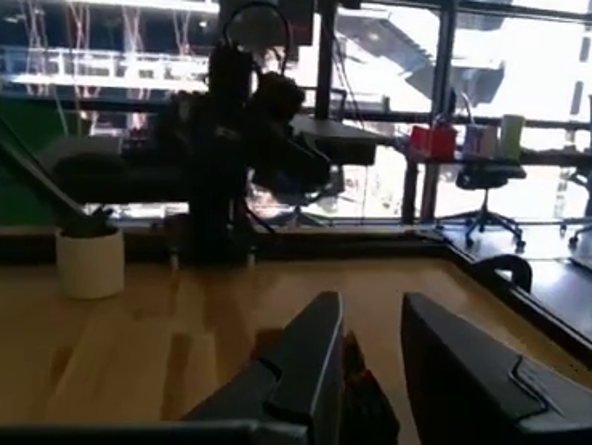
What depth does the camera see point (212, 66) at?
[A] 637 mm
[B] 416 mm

[A]

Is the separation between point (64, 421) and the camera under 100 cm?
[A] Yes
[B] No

[A]

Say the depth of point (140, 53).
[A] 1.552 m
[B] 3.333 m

[B]

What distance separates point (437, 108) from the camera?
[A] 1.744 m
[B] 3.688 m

[B]

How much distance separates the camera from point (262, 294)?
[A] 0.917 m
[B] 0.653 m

[B]

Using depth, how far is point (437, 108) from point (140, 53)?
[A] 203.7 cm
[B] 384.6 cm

[A]

